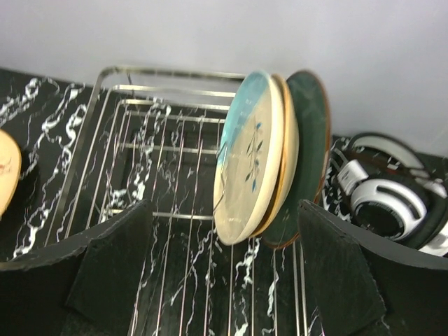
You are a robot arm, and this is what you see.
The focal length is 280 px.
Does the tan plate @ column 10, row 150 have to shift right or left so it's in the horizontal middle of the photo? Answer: Right.
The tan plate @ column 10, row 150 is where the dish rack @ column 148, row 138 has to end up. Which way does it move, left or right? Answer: Left.
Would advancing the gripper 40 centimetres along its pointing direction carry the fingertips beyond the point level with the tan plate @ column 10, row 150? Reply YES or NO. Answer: YES.
